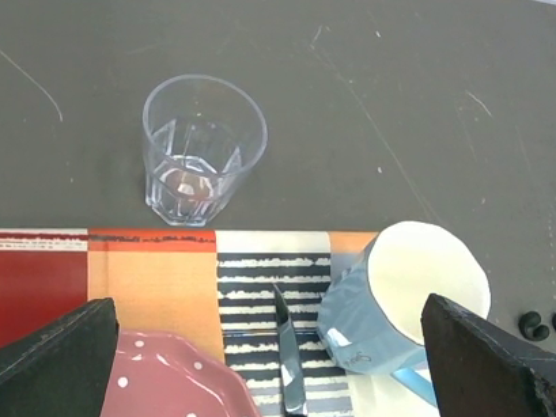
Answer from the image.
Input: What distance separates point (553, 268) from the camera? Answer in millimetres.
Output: 514 mm
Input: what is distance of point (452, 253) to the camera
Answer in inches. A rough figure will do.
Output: 13 in
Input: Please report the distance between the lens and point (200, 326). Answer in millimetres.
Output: 373 mm
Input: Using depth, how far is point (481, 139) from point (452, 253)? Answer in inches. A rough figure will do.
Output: 11 in
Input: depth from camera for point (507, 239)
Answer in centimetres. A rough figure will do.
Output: 51 cm
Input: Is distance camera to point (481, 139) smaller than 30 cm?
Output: no
